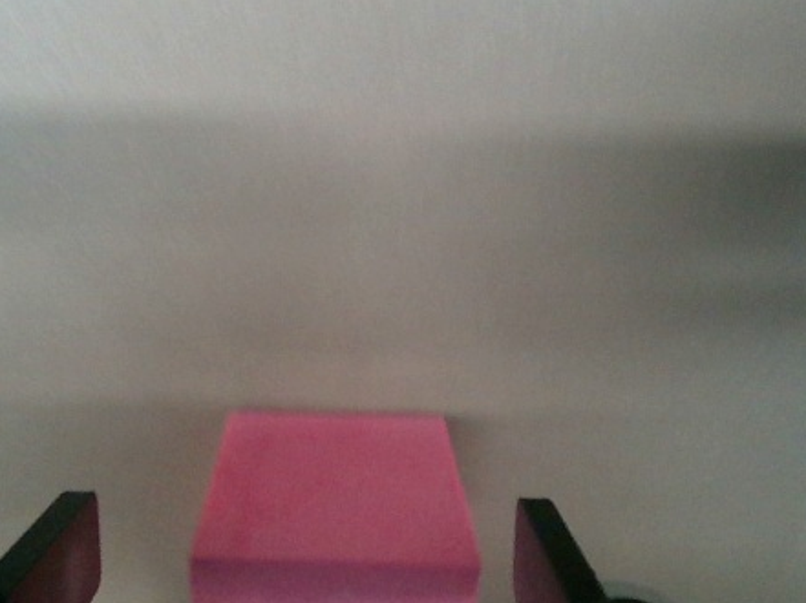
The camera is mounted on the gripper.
how far sideways is the darker pink block near x=331, y=554 from the tool tip
Right by 0.6cm
